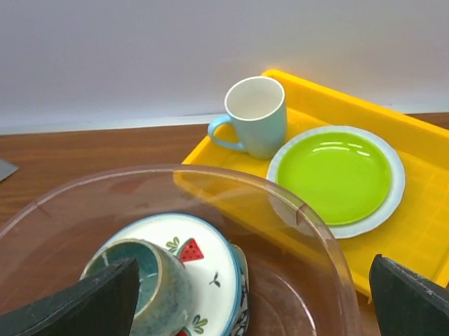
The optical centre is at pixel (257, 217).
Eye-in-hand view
Roughly where is the mug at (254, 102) relative to the camera, in centimeters? Use x right, y up, z backward for the axes and give x, y, z. Answer: [-0.4, 15.9, -56.2]
